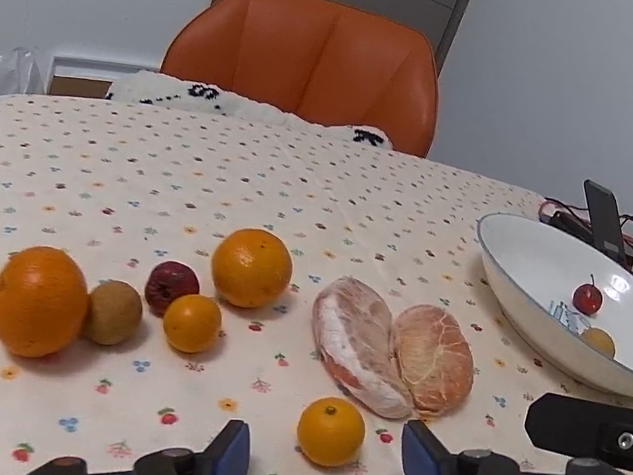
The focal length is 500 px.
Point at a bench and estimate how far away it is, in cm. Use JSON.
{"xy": [131, 186], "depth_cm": 30.8}
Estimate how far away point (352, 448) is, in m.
0.176
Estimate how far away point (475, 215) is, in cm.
47.1
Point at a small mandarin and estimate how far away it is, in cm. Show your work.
Position in the image: (332, 431)
Edge pixels: (330, 396), (330, 468)
Size in the image = 468 - 396 = 72 px
True size: about 2.7 cm
Distance = focal length * true size / size in the image = 500 * 2.7 / 72 = 18.8 cm
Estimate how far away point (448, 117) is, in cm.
168.0
